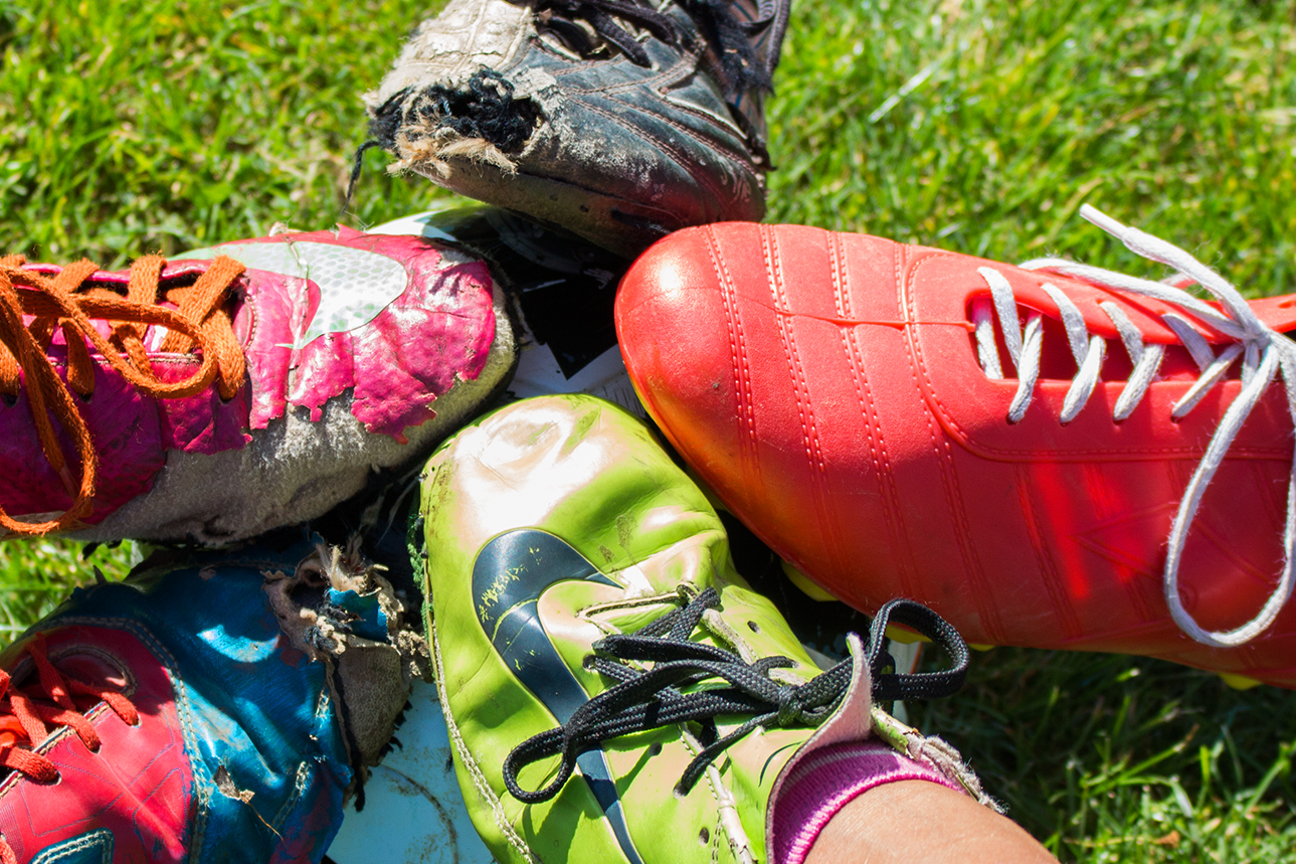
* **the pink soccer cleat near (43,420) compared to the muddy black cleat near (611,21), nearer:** pink soccer cleat
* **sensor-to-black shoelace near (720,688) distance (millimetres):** 414
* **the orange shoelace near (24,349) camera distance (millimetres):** 441
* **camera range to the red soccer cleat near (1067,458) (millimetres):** 476
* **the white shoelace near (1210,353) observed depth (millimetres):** 492
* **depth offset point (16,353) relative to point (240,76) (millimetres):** -178
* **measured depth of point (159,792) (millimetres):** 440
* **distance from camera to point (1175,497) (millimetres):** 479
